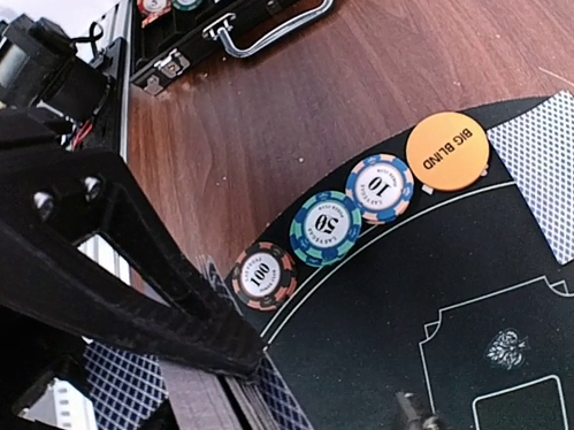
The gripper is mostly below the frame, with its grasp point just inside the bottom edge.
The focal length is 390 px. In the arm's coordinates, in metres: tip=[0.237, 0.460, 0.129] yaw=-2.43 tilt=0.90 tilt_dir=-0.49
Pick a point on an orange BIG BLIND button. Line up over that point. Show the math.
Orange BIG BLIND button: pixel (448, 148)
Spot straight below the gripper: (292, 419)
Error right in the image ≈ 0.052 m
Error up in the image ≈ 0.125 m
Image right, in the arm's axes = (cos(yaw), sin(yaw)) = (cos(-2.43), sin(-2.43)) = (-0.757, -0.653)
Image up, in the arm's axes = (-sin(yaw), cos(yaw)) = (0.653, -0.757)
Move = error right × image right + error up × image up = 0.052 × (-0.757, -0.653) + 0.125 × (0.653, -0.757) = (0.042, -0.129) m
Target = tip + move = (0.237, 0.460) + (0.042, -0.129) = (0.279, 0.331) m
Length of the move = √(0.042² + (-0.129)²) = 0.136 m
Already lined up (within 0.02 m)? 0.136 ≥ 0.02, so no
